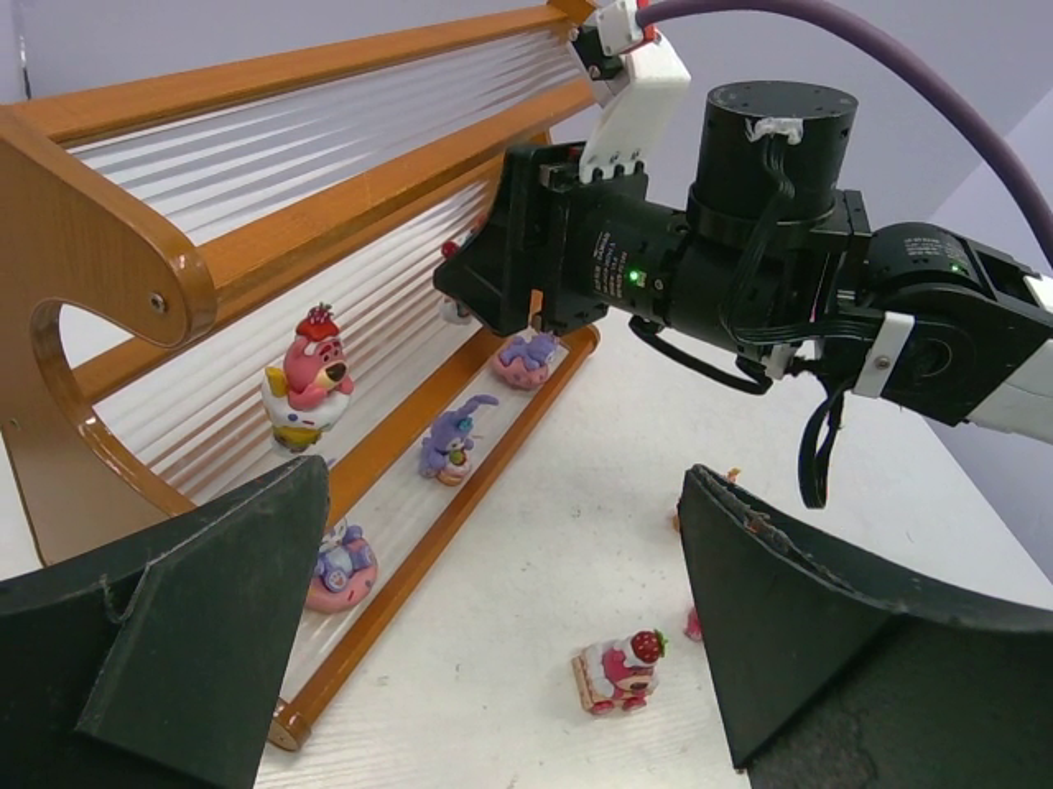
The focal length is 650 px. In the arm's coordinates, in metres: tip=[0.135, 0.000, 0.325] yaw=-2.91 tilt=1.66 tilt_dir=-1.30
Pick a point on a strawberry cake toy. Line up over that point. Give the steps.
Strawberry cake toy: pixel (616, 678)
Going straight down, the gripper lands: below the picture
Error right in the picture ≈ 0.181 m
Error up in the picture ≈ 0.084 m
Picture right, in the arm's axes = (cos(yaw), sin(yaw)) = (cos(-2.91), sin(-2.91)) = (-0.973, -0.230)
Picture up, in the arm's axes = (-sin(yaw), cos(yaw)) = (0.230, -0.973)
Move = error right × picture right + error up × picture up = 0.181 × (-0.973, -0.230) + 0.084 × (0.230, -0.973) = (-0.157, -0.123) m
Goal = tip + move = (0.135, 0.000) + (-0.157, -0.123) = (-0.022, -0.123) m
Length of the move = √((-0.157)² + (-0.123)²) = 0.199 m
Already lined up (within 0.02 m)? 0.199 ≥ 0.02, so no
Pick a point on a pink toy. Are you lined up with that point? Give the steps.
Pink toy: pixel (346, 571)
Going straight down, the gripper lands: below the picture
Error right in the picture ≈ -0.010 m
Error up in the picture ≈ 0.126 m
Picture right, in the arm's axes = (cos(yaw), sin(yaw)) = (cos(-2.91), sin(-2.91)) = (-0.973, -0.230)
Picture up, in the arm's axes = (-sin(yaw), cos(yaw)) = (0.230, -0.973)
Move = error right × picture right + error up × picture up = -0.010 × (-0.973, -0.230) + 0.126 × (0.230, -0.973) = (0.039, -0.120) m
Goal = tip + move = (0.135, 0.000) + (0.039, -0.120) = (0.174, -0.120) m
Length of the move = √(0.039² + (-0.120)²) = 0.126 m
Lined up (within 0.02 m)? 0.126 ≥ 0.02, so no
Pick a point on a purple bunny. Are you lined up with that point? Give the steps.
Purple bunny: pixel (448, 442)
Going straight down, the gripper lands: below the picture
Error right in the picture ≈ 0.044 m
Error up in the picture ≈ 0.246 m
Picture right, in the arm's axes = (cos(yaw), sin(yaw)) = (cos(-2.91), sin(-2.91)) = (-0.973, -0.230)
Picture up, in the arm's axes = (-sin(yaw), cos(yaw)) = (0.230, -0.973)
Move = error right × picture right + error up × picture up = 0.044 × (-0.973, -0.230) + 0.246 × (0.230, -0.973) = (0.014, -0.249) m
Goal = tip + move = (0.135, 0.000) + (0.014, -0.249) = (0.149, -0.249) m
Length of the move = √(0.014² + (-0.249)²) = 0.249 m
Lined up (within 0.02 m)? 0.249 ≥ 0.02, so no
